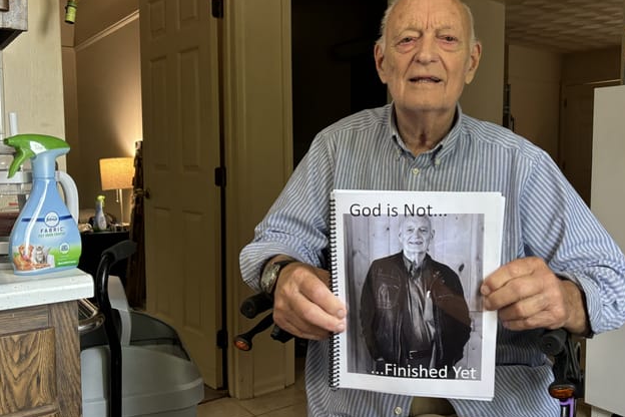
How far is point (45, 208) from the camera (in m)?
1.157
